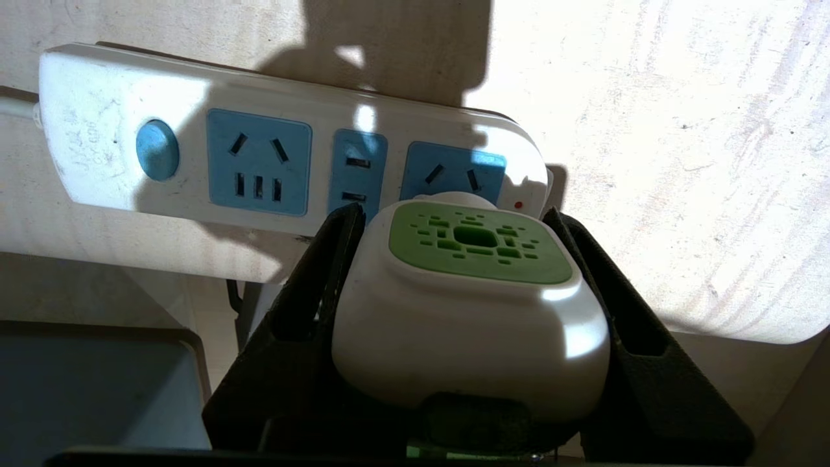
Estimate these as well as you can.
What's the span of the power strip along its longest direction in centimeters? My estimate is 15.4 centimeters.
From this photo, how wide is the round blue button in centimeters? That'd be about 1.3 centimeters.
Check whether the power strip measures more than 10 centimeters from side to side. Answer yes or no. No.
